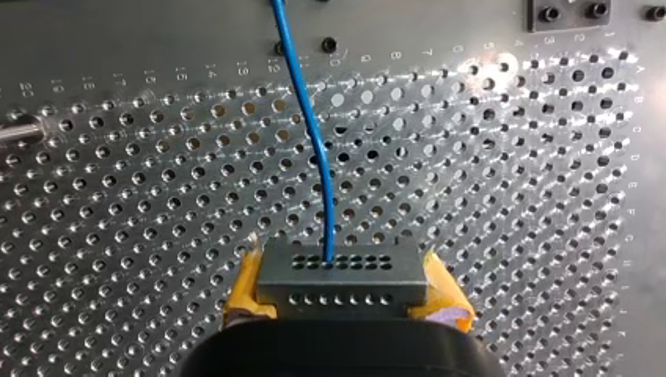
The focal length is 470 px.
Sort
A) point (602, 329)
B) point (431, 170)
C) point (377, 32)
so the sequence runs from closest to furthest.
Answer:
point (377, 32)
point (431, 170)
point (602, 329)

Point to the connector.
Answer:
[343,272]

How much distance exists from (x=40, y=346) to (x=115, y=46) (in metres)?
0.23

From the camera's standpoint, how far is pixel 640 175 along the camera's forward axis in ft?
1.10

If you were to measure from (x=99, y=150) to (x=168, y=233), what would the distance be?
0.07 meters

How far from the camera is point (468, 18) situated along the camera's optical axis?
0.30 m

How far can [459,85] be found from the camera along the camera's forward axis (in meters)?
0.32

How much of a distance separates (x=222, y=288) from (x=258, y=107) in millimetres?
134

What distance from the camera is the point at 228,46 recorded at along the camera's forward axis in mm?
303

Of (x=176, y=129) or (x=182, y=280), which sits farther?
(x=182, y=280)

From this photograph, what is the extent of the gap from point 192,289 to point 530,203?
9.88 inches

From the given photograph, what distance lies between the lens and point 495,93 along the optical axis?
31.7cm

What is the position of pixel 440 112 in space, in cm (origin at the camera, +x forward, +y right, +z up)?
(31.9, 7.1, 6.0)

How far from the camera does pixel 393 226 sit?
0.34m

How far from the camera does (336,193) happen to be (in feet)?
1.08

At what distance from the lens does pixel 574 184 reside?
335 millimetres

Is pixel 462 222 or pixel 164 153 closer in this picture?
pixel 164 153

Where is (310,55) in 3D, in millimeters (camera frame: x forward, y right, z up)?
(306, -16, 94)
